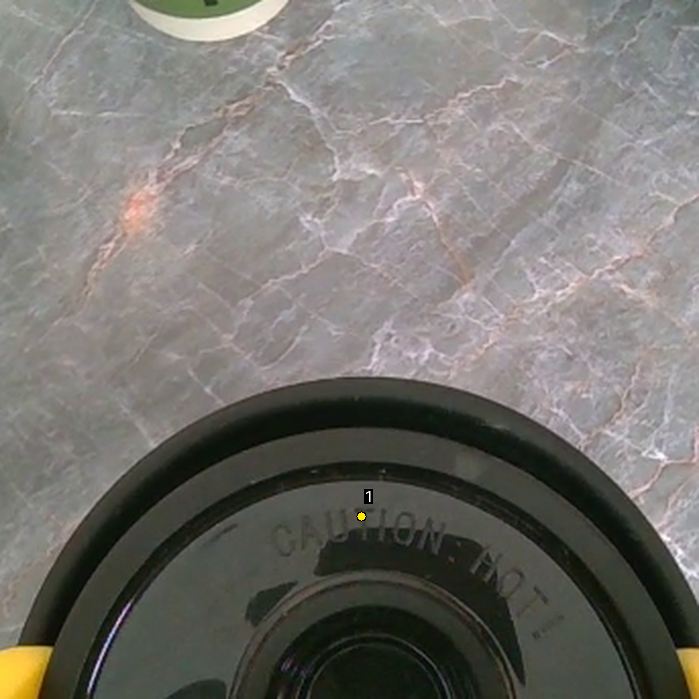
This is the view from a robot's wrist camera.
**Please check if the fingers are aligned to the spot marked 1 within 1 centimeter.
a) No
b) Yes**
a)

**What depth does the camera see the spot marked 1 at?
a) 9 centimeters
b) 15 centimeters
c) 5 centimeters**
a)

